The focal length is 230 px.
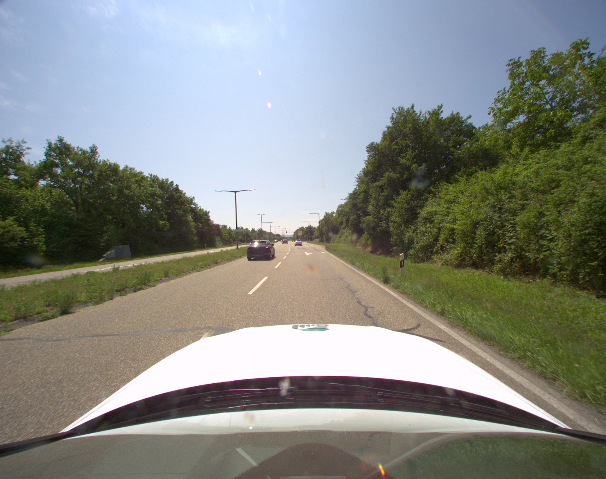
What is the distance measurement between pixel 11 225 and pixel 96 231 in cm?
781

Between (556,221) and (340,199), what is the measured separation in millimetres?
26849

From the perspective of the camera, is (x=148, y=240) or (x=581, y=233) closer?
(x=581, y=233)

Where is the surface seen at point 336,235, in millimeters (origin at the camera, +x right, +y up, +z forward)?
(8642, 656, 67460)

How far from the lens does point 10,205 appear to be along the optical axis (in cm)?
1828

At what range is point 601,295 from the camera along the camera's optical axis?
16.7ft

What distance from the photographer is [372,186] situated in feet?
71.2

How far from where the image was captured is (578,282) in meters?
5.83

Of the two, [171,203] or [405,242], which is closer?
[405,242]

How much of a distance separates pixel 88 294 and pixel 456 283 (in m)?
10.4

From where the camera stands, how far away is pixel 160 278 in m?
8.77

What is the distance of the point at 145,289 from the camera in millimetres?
7299

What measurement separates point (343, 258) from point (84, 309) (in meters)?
13.4

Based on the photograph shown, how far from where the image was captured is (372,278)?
8355 mm

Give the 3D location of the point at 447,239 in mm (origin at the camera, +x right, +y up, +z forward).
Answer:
(7631, -91, 12376)

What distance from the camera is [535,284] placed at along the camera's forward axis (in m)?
6.39

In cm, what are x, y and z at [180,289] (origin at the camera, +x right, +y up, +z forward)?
(-403, -163, 723)

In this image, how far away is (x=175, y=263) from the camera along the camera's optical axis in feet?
46.7

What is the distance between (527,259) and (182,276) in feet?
42.5

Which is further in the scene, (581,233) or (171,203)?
(171,203)

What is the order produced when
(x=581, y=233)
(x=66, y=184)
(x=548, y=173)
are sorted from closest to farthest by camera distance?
1. (x=581, y=233)
2. (x=548, y=173)
3. (x=66, y=184)

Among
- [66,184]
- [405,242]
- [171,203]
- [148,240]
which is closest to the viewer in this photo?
[405,242]

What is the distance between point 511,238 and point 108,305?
1295 cm
